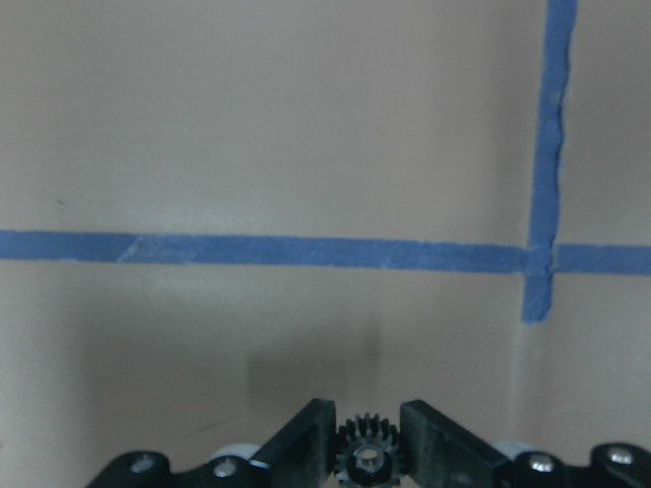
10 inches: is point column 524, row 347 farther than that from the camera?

No.

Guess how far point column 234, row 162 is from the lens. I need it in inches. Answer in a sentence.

That's 6.2 inches.

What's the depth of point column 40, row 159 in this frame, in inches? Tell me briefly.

6.3 inches.

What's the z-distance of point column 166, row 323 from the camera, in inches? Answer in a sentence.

The camera is 6.5 inches from point column 166, row 323.

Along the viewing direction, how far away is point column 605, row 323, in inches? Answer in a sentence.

Its depth is about 6.4 inches.

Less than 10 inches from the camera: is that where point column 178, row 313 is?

Yes.

